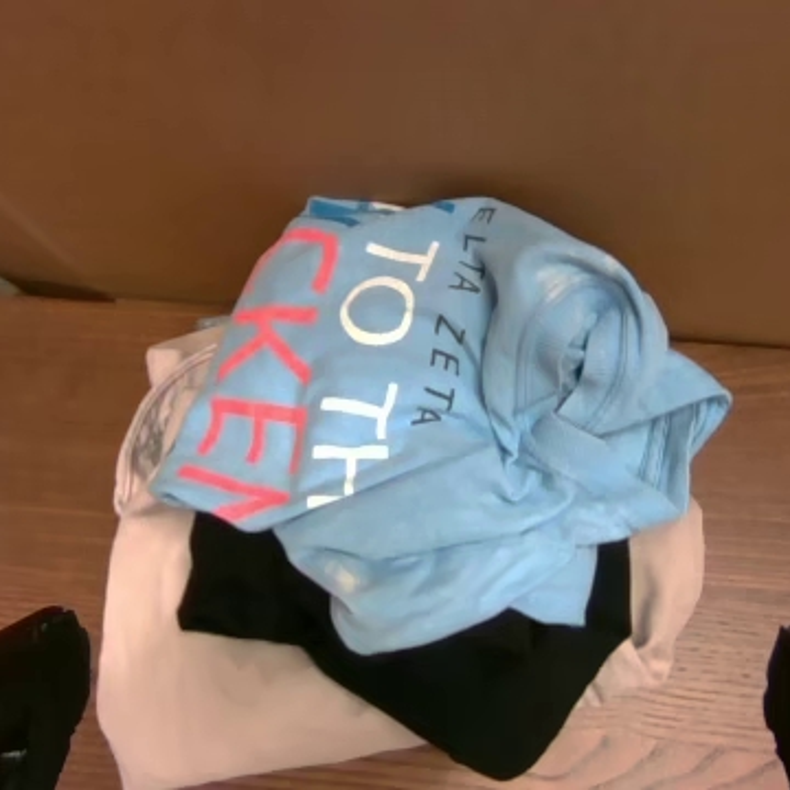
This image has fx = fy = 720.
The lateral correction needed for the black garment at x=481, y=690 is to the right.
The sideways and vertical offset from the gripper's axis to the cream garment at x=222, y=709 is 102 mm left and 217 mm down.
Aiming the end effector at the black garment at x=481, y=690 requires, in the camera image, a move down.
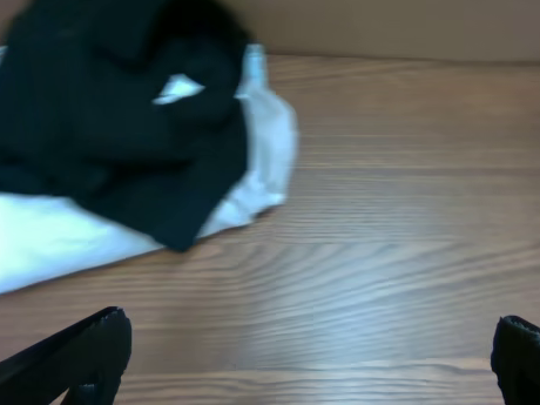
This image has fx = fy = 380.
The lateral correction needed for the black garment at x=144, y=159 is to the left.
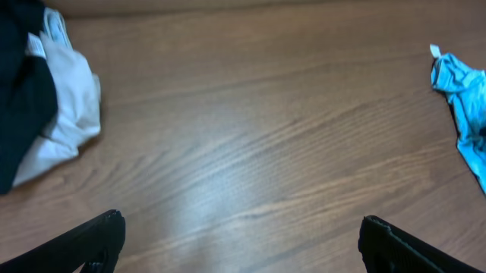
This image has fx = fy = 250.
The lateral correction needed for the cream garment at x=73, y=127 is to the left.
